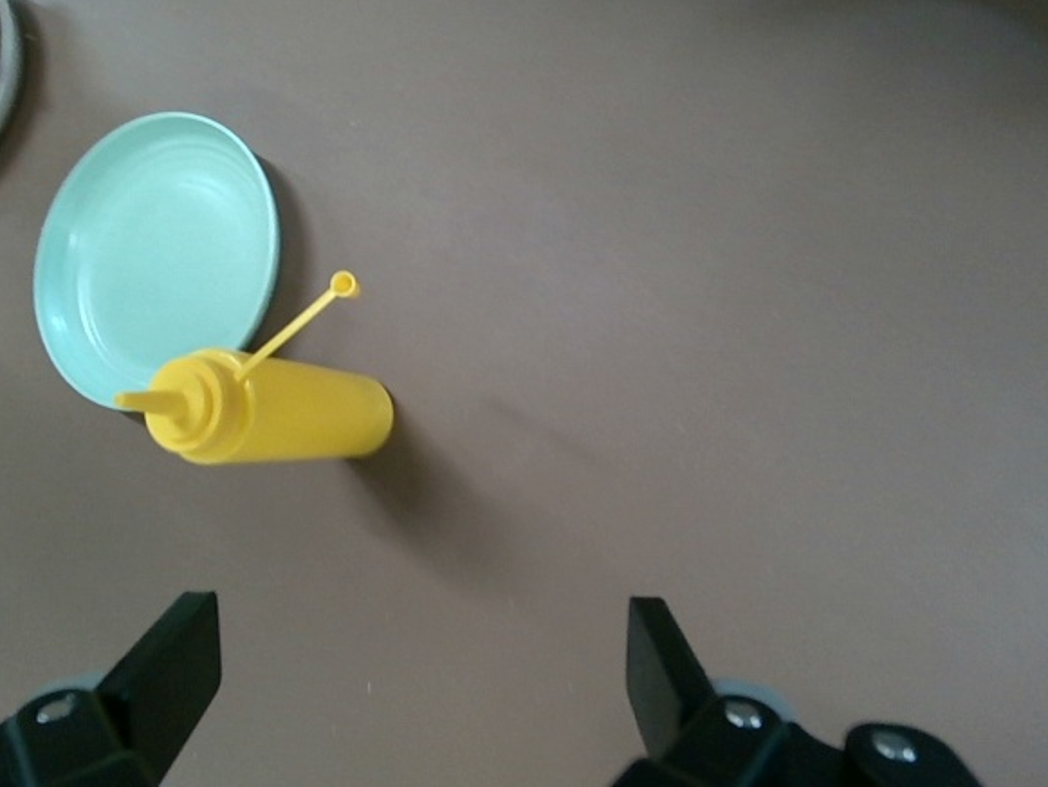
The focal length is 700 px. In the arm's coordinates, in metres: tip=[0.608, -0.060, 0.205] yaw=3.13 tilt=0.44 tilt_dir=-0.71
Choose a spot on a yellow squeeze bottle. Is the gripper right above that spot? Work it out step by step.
Yellow squeeze bottle: at (215, 407)
Where the gripper would land: (591, 534)
Offset right in the picture ~ -0.115 m
Offset up in the picture ~ 0.059 m
Picture right, in the arm's axes = (cos(yaw), sin(yaw)) = (cos(3.13), sin(3.13)) = (-1.000, 0.012)
Picture up, in the arm's axes = (-sin(yaw), cos(yaw)) = (-0.012, -1.000)
Move = offset right * picture right + offset up * picture up = -0.115 * (-1.000, 0.012) + 0.059 * (-0.012, -1.000) = (0.114, -0.060) m
Goal = tip + move = (0.608, -0.060) + (0.114, -0.060) = (0.722, -0.120) m
Distance to move = sqrt(0.114**2 + (-0.060)**2) = 0.129 m
Lined up (within 0.02 m)? 0.129 >= 0.02, so no
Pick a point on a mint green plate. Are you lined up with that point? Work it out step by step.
Mint green plate: at (156, 268)
Where the gripper would land: (591, 534)
Offset right in the picture ~ -0.285 m
Offset up in the picture ~ 0.173 m
Picture right, in the arm's axes = (cos(yaw), sin(yaw)) = (cos(3.13), sin(3.13)) = (-1.000, 0.012)
Picture up, in the arm's axes = (-sin(yaw), cos(yaw)) = (-0.012, -1.000)
Move = offset right * picture right + offset up * picture up = -0.285 * (-1.000, 0.012) + 0.173 * (-0.012, -1.000) = (0.283, -0.176) m
Goal = tip + move = (0.608, -0.060) + (0.283, -0.176) = (0.891, -0.236) m
Distance to move = sqrt(0.283**2 + (-0.176)**2) = 0.333 m
Lined up (within 0.02 m)? 0.333 >= 0.02, so no
